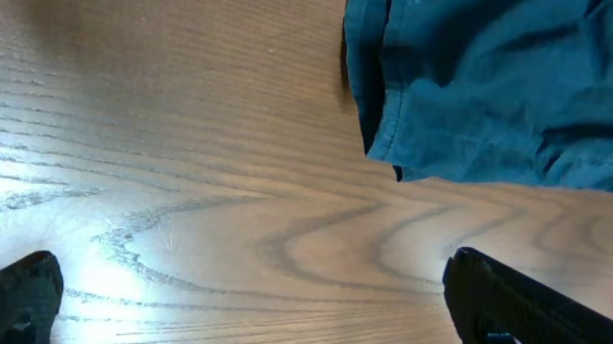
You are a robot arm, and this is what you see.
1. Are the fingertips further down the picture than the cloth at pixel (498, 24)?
yes
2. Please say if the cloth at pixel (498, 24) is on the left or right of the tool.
right
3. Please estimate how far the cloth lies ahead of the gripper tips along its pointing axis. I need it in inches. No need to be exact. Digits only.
10
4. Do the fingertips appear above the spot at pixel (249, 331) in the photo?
yes
